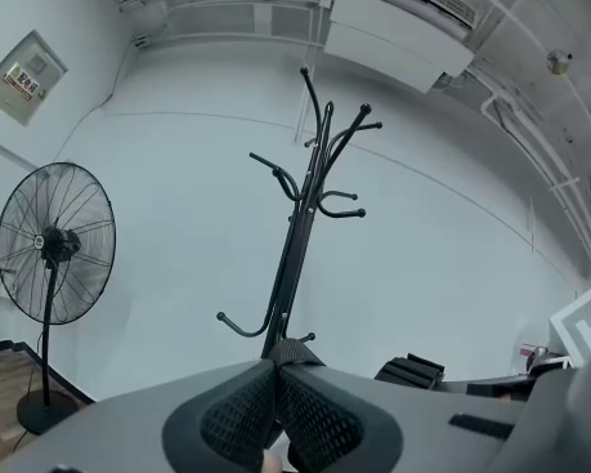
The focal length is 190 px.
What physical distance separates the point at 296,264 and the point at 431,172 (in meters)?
1.568

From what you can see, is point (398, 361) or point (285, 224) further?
point (285, 224)

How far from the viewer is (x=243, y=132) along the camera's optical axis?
127.4cm

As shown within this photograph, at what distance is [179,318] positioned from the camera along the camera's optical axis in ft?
2.948

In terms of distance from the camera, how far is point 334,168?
1278mm

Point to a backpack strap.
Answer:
(292,352)

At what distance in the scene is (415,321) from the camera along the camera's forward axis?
1089mm

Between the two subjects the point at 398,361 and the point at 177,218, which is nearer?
the point at 398,361

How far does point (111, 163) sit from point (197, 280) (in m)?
1.191

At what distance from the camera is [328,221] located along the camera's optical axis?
116.6 centimetres

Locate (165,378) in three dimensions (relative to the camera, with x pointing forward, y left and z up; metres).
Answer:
(0.796, 0.750, -0.809)

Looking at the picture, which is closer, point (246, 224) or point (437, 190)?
point (246, 224)

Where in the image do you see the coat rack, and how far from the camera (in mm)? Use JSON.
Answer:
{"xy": [295, 260], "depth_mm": 461}

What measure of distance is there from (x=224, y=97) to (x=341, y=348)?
6.438ft

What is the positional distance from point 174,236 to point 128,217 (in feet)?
1.283

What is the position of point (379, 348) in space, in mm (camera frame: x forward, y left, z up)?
(1011, -518, -653)

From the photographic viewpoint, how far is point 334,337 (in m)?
0.992

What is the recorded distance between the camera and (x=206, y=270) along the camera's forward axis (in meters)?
0.989

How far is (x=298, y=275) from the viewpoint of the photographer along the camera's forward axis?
46.2 cm
